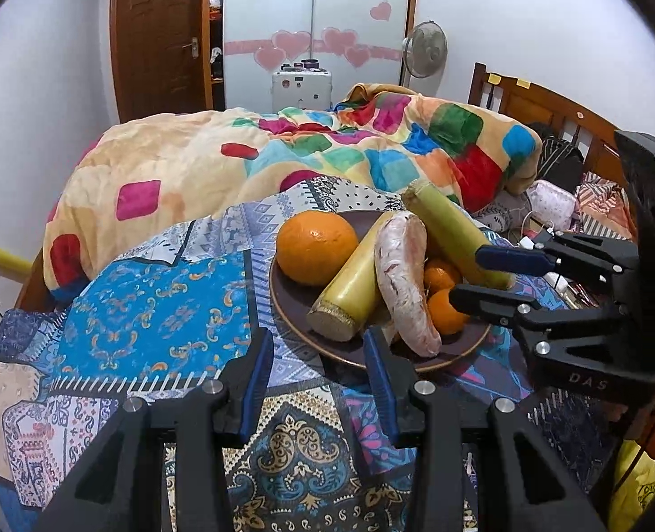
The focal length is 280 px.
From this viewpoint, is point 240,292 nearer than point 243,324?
No

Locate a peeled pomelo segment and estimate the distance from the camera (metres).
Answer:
(404, 284), 0.157 metres

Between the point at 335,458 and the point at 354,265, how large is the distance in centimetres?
12.6

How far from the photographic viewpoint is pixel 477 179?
561 millimetres

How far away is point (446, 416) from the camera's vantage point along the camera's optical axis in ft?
0.20

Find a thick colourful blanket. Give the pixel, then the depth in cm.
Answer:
(273, 164), 43.2 cm

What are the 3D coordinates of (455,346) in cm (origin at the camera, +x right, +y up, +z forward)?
(9.2, -5.7, 17.8)

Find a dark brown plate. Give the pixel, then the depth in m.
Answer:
[283, 299], 0.208 m

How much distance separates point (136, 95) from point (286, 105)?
1535 mm

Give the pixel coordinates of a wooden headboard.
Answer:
(544, 100)

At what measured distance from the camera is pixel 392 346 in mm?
187

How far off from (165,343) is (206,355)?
0.04m

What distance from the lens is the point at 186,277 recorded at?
0.23 meters

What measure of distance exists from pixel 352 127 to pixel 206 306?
0.90 m

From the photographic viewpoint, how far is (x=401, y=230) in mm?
172

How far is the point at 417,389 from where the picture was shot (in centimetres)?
7.5

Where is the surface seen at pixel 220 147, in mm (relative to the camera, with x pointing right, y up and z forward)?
(-227, 254, 520)

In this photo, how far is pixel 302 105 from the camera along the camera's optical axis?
4.821 ft

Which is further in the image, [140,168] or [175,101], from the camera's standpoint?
[175,101]

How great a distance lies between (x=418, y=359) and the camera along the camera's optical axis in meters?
0.17

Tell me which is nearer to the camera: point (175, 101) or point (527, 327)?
point (527, 327)
